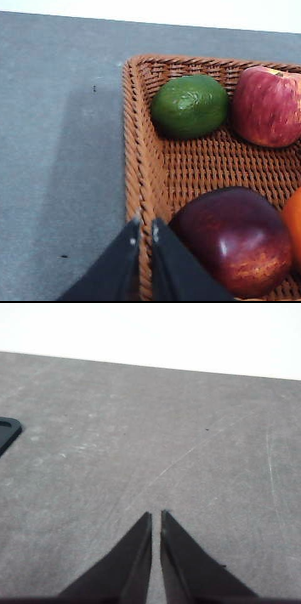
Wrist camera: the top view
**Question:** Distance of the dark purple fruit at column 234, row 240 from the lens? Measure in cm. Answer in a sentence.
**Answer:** Along the camera's viewing axis, the dark purple fruit at column 234, row 240 is 19.4 centimeters out.

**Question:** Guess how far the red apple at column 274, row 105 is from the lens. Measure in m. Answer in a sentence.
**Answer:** From the lens, the red apple at column 274, row 105 is about 0.329 meters away.

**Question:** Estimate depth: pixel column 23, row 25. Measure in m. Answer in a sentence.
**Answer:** The distance between the lens and pixel column 23, row 25 is 0.628 meters.

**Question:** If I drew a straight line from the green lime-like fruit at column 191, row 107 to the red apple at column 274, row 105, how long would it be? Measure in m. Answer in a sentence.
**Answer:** The actual distance between the green lime-like fruit at column 191, row 107 and the red apple at column 274, row 105 is close to 0.071 meters.

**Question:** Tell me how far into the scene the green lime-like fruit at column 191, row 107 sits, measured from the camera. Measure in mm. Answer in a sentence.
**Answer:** The green lime-like fruit at column 191, row 107 appears at a camera distance of 334 millimeters.

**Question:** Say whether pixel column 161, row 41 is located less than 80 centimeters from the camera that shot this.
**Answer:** Yes.

